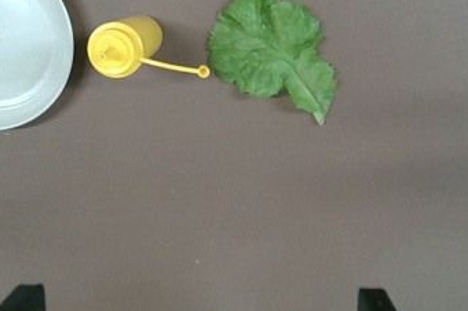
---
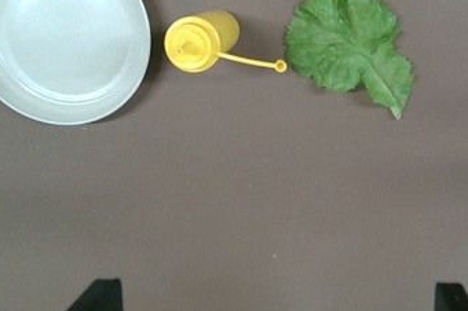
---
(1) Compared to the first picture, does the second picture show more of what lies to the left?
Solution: Yes
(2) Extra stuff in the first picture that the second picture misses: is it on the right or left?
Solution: Right
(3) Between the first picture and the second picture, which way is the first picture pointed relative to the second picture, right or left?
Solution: Right
